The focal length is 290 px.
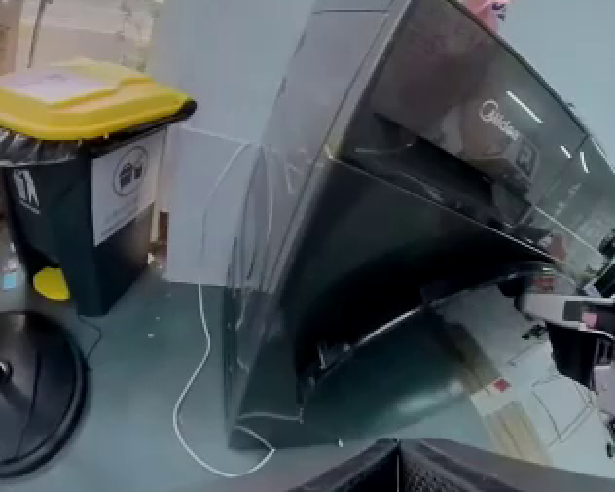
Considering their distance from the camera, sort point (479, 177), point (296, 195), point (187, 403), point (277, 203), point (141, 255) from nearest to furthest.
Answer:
1. point (479, 177)
2. point (296, 195)
3. point (277, 203)
4. point (187, 403)
5. point (141, 255)

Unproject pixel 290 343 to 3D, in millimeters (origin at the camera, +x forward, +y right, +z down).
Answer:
(343, -23, 115)

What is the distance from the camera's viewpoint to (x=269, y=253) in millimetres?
344

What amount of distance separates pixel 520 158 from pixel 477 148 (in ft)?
0.158

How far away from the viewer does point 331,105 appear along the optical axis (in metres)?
0.236

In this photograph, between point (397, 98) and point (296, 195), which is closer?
point (397, 98)

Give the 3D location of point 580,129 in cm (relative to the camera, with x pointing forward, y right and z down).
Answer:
(19.4, 24.1, -12.3)

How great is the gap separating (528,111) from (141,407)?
2.892 feet

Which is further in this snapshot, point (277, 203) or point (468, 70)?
point (277, 203)

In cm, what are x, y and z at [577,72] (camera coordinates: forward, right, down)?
(82.9, 103.4, -79.3)

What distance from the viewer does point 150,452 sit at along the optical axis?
0.563 meters

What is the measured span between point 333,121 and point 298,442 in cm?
66.3

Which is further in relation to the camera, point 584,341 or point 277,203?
point 277,203

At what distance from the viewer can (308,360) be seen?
0.370 m

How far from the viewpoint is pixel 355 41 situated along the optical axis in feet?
0.727

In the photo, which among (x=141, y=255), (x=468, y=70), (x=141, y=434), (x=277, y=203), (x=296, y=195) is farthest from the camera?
(x=141, y=255)

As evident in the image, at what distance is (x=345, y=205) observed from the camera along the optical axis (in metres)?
0.235

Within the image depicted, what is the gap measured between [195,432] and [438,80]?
2.591 feet

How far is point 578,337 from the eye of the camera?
191 millimetres

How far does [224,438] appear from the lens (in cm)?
62.3

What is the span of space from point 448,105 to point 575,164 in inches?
6.46

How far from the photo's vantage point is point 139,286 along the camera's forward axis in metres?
0.882

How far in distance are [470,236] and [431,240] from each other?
0.142 feet
